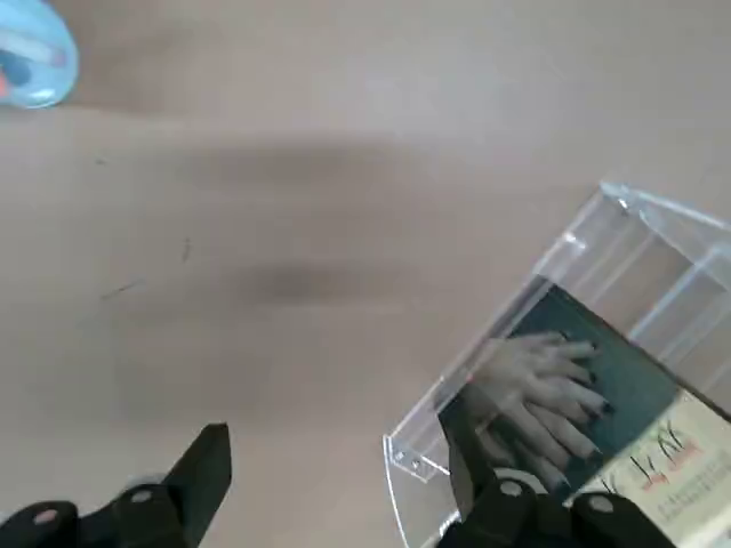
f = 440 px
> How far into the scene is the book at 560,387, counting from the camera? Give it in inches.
12.4 inches
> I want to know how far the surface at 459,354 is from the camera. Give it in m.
0.417 meters
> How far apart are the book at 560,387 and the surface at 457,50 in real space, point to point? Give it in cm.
26.3 centimeters
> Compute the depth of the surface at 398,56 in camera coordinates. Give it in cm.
33.9 centimeters
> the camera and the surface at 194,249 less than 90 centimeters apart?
yes
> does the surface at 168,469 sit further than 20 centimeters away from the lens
yes
